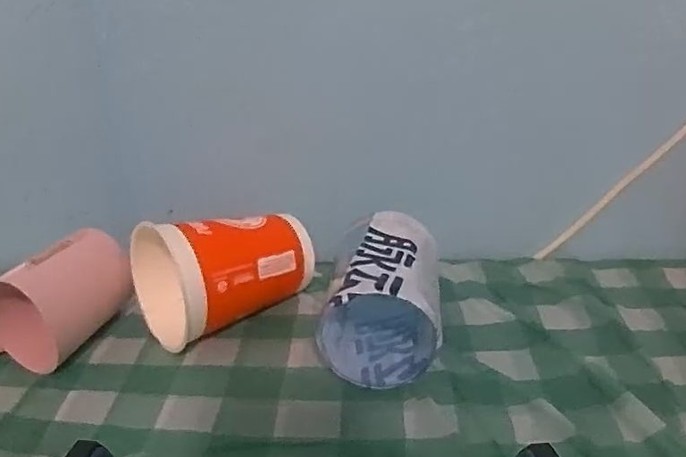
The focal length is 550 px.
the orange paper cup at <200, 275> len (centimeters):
12.8
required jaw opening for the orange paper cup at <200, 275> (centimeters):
7.0
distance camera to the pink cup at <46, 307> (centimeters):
32.3
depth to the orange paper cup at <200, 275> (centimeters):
33.2
